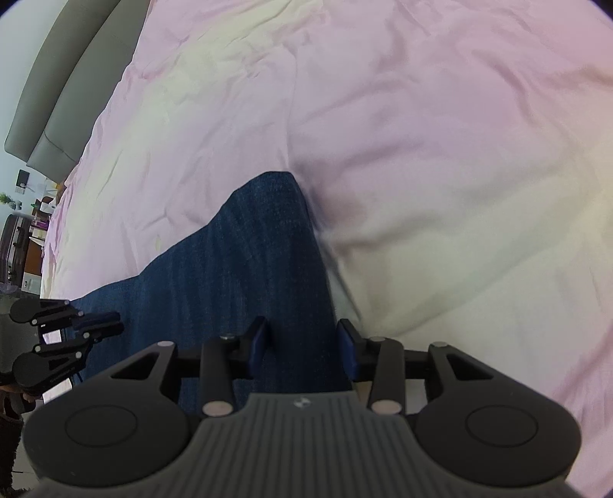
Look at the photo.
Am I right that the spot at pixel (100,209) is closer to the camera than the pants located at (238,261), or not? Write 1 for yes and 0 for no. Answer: 0
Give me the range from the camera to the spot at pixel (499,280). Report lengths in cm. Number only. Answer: 11.1
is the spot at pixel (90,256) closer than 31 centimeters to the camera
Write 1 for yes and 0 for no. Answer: 0
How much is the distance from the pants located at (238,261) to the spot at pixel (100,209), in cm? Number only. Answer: 46.0
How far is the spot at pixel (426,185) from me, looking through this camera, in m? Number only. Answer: 0.140
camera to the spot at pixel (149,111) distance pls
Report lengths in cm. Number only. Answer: 39.7
